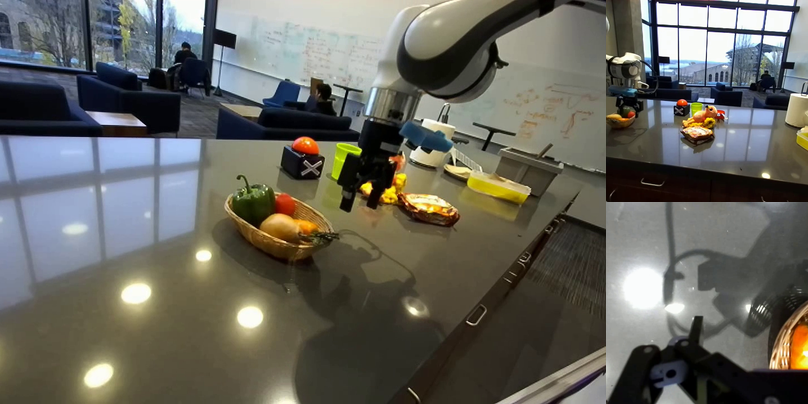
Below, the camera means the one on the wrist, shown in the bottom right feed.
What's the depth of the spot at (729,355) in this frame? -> 270 mm
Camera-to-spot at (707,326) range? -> 257 mm
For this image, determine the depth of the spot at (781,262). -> 241 mm
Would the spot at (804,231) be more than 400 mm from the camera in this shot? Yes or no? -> no
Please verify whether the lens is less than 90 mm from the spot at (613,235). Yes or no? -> no
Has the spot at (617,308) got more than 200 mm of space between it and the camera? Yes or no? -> yes
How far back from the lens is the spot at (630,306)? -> 246 mm
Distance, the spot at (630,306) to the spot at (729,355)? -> 136 mm
